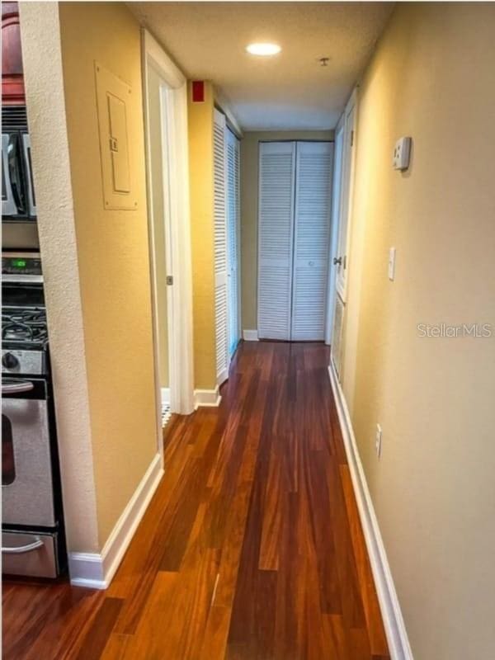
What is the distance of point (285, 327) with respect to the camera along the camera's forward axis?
16.6 feet

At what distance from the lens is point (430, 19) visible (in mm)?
1333

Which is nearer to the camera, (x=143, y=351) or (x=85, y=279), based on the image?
(x=85, y=279)

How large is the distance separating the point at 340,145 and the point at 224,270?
5.11ft

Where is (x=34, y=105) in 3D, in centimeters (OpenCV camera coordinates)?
(-64, -67, 137)

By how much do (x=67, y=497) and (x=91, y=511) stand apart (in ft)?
0.34

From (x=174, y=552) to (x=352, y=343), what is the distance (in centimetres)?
158

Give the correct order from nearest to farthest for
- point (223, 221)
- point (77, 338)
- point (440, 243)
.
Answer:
point (440, 243) → point (77, 338) → point (223, 221)

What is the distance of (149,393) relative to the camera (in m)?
2.24

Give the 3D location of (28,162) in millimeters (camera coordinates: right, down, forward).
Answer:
(-730, -557, 1527)

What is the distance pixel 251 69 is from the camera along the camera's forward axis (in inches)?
102

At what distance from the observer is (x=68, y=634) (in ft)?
5.05

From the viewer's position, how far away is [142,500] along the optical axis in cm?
215

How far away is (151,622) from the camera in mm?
1587

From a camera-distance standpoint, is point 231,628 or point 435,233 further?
point 231,628

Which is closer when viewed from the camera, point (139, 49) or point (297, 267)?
point (139, 49)

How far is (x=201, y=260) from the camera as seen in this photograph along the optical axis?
3.13 m

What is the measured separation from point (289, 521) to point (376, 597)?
0.52 m

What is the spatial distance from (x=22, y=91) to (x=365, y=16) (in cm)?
137

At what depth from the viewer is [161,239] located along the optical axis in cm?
308

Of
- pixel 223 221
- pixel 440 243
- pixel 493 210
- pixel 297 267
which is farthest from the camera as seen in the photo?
pixel 297 267

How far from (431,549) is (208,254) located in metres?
2.33

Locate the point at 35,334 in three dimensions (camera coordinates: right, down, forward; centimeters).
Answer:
(-75, 2, 161)
